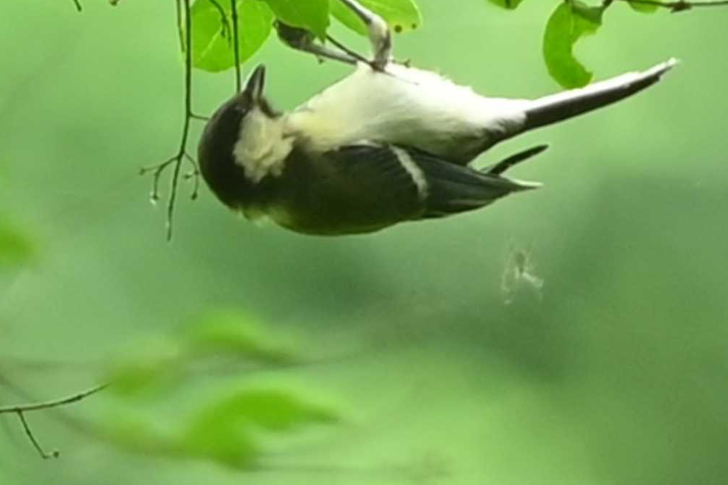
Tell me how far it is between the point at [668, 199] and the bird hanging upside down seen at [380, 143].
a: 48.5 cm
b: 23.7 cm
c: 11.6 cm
b
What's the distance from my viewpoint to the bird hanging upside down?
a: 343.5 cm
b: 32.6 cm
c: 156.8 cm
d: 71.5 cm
d
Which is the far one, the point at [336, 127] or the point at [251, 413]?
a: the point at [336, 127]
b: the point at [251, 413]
a
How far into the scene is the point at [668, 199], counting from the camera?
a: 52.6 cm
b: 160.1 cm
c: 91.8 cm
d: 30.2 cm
c
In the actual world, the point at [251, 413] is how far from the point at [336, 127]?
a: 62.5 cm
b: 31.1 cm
b
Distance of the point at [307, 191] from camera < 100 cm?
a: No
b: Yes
b
